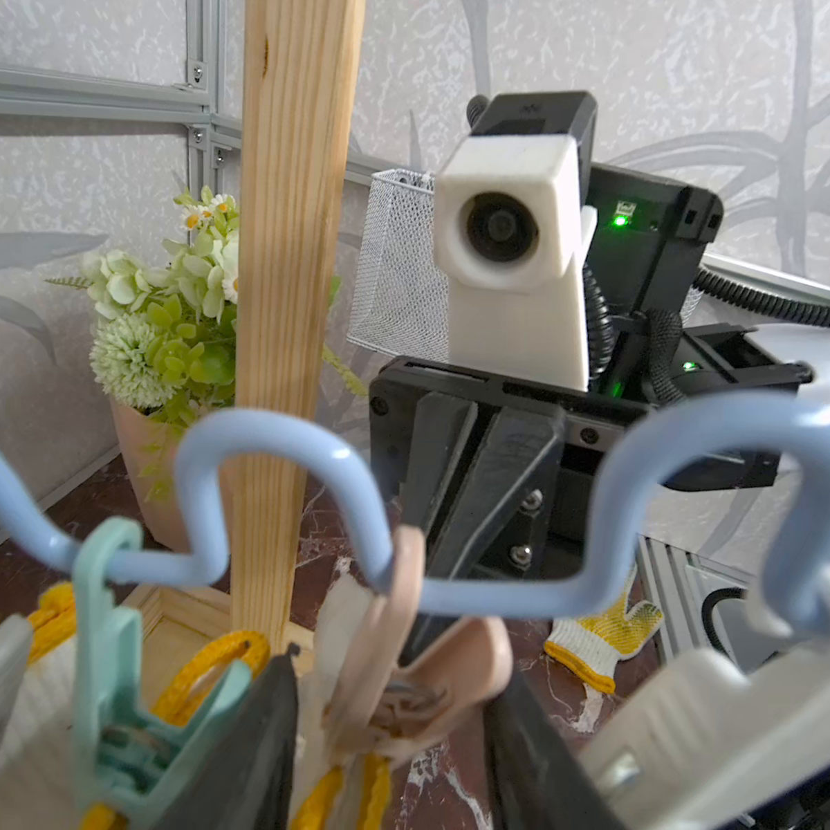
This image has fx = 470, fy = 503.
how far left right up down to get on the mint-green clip Slide 4.5 cm left and 0.2 cm down.
